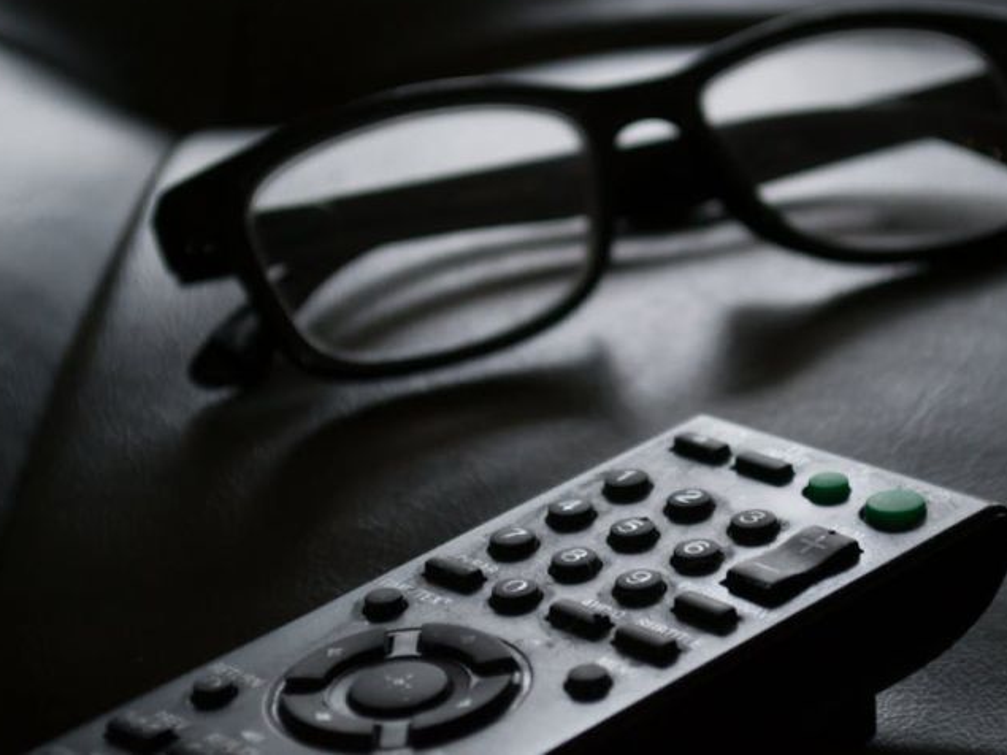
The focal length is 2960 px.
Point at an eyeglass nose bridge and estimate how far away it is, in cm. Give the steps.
Pixel: (655, 157)
Opposite edges: (635, 84), (674, 227)
Span in the image = sqrt((674 - 635)^2 + (227 - 84)^2) = 148 px
Physical span: about 2.4 cm
Distance = focal length * physical span / span in the image = 2960 * 2.4 / 148 = 48.0 cm
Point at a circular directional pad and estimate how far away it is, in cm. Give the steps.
Pixel: (398, 687)
Opposite edges: (278, 706), (525, 668)
Span in the image = sqrt((525 - 278)^2 + (706 - 668)^2) = 250 px
Physical span: about 2.7 cm
Distance = focal length * physical span / span in the image = 2960 * 2.7 / 250 = 32.0 cm
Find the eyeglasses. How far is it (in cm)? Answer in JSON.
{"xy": [600, 170], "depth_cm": 45.8}
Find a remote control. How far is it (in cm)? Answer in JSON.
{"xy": [617, 622], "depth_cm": 32.3}
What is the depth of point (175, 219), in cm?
42.1
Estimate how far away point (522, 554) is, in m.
0.338
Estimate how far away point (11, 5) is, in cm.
52.8
